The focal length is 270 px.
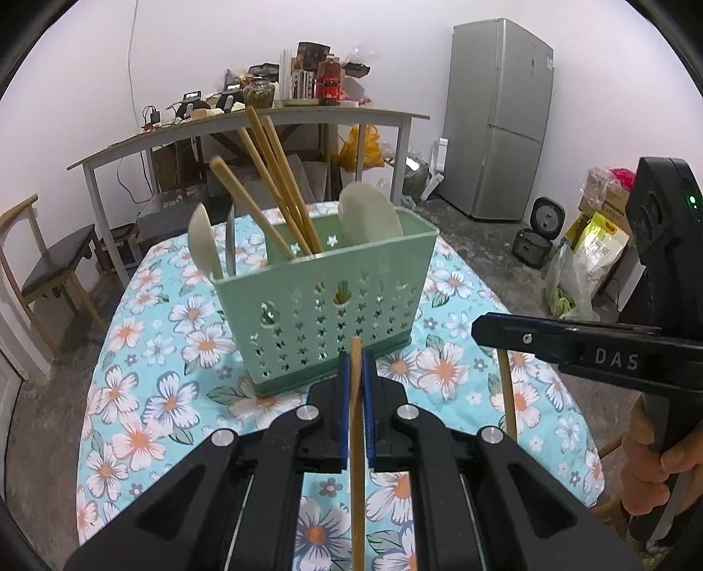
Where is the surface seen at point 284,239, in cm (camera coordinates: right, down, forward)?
(-5.7, -4.8, 22.0)

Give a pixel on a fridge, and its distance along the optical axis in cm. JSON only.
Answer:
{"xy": [496, 118], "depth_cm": 130.1}

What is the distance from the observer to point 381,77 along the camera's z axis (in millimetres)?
1533

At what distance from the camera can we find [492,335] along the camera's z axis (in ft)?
0.446

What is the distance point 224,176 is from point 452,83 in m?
2.367

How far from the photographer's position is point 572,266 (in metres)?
0.924

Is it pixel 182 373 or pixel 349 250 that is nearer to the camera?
pixel 349 250

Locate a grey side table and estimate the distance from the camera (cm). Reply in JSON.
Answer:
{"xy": [219, 126], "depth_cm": 58.5}

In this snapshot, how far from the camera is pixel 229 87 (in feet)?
2.769

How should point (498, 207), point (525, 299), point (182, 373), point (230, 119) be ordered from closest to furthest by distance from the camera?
1. point (182, 373)
2. point (230, 119)
3. point (525, 299)
4. point (498, 207)

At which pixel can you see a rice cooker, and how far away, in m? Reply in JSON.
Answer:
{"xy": [533, 239], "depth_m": 1.373}

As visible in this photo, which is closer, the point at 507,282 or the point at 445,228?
the point at 507,282

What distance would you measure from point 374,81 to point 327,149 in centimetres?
74.3

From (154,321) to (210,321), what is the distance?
0.290 ft

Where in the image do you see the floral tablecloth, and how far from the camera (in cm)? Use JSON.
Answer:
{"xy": [145, 364], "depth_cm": 23.9}

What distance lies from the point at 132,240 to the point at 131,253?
0.088 metres

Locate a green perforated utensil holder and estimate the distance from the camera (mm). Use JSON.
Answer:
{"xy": [333, 302], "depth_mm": 210}

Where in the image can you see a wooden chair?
(48, 263)

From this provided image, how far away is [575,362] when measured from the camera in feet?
0.254

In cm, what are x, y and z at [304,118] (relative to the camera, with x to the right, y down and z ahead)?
(-13.3, -49.9, 63.3)

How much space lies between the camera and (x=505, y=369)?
14.0 centimetres

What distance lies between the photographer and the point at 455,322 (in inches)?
12.56

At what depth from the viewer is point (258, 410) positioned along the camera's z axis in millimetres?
225
